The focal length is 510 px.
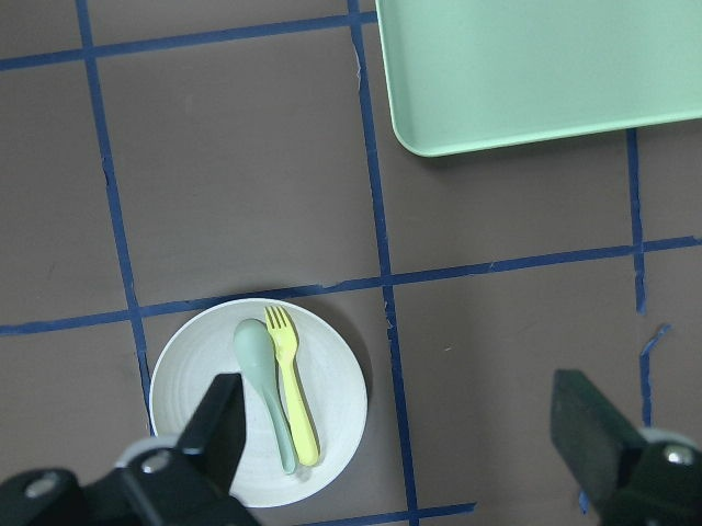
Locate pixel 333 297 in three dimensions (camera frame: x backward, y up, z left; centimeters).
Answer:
(-48.6, -3.5, 2.5)

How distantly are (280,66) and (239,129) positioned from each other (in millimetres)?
67

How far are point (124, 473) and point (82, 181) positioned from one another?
1.449 ft

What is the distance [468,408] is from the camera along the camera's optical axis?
49.8cm

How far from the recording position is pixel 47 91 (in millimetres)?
459

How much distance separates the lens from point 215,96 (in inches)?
18.17

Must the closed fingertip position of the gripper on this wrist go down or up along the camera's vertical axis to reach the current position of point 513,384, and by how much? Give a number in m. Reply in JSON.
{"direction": "down", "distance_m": 0.080}

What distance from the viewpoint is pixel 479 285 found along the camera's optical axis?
485 mm

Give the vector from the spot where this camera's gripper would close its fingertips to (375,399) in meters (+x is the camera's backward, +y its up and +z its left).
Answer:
(-0.339, -0.096, -0.004)

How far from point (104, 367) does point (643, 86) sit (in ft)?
1.853

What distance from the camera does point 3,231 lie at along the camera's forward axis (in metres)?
0.472

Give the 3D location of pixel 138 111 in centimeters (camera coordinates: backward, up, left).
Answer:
(-46.2, 13.5, 19.9)

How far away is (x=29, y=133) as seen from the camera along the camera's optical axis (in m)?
0.463

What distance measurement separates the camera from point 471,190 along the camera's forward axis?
0.474 meters

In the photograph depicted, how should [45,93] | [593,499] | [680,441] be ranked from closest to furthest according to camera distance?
[680,441]
[593,499]
[45,93]

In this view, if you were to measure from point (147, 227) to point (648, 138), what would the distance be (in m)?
0.469

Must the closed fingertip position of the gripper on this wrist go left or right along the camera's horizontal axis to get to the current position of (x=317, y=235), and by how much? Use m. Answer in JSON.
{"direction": "left", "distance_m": 0.051}

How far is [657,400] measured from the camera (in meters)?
0.500

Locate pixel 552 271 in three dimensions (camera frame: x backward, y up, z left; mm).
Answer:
(-484, -10, -181)

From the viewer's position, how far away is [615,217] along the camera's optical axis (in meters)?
0.479

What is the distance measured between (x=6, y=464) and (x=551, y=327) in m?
0.546

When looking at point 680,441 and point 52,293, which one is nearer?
point 680,441

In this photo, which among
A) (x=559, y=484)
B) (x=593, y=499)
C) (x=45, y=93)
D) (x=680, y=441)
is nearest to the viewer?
(x=680, y=441)

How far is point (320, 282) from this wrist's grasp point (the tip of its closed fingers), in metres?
0.329

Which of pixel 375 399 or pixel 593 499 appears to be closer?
pixel 593 499

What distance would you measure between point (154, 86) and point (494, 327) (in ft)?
1.258
